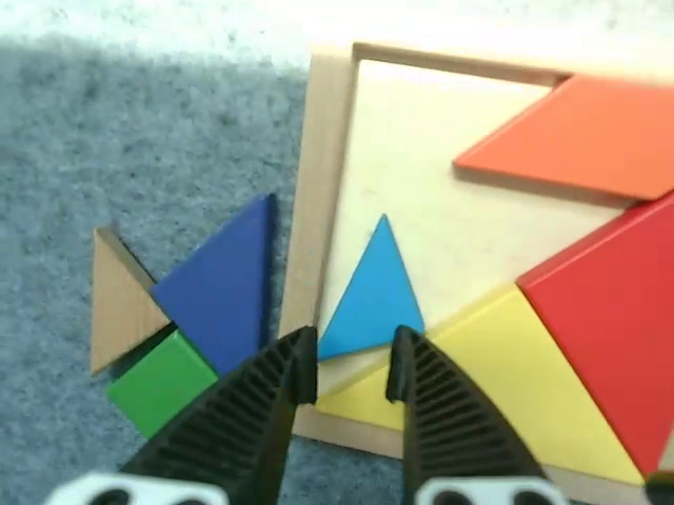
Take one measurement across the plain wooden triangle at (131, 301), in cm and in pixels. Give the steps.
Real span ≈ 2.0 cm
Edge pixels: (91, 300), (154, 302)
Span in the image = √((154 - 91)² + (302 - 300)²) = 63 px
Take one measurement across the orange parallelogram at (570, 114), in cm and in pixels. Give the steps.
Real span ≈ 2.5 cm
Edge pixels: (562, 185), (576, 74)
Span in the image = √((576 - 562)² + (185 - 74)²) = 112 px
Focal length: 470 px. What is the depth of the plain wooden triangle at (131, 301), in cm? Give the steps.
Distance from the camera = focal length · real span / span in the image = 470 · 2.0 / 63 = 14.9 cm
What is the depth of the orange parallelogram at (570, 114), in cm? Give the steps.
Distance from the camera = focal length · real span / span in the image = 470 · 2.5 / 112 = 10.5 cm
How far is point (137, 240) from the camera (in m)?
0.146
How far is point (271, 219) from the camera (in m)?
0.134
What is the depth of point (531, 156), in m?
0.115
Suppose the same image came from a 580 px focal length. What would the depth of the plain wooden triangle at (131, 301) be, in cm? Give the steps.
Distance from the camera = focal length · real span / span in the image = 580 · 2.0 / 63 = 18.4 cm
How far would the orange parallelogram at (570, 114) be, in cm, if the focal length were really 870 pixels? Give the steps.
Distance from the camera = focal length · real span / span in the image = 870 · 2.5 / 112 = 19.4 cm
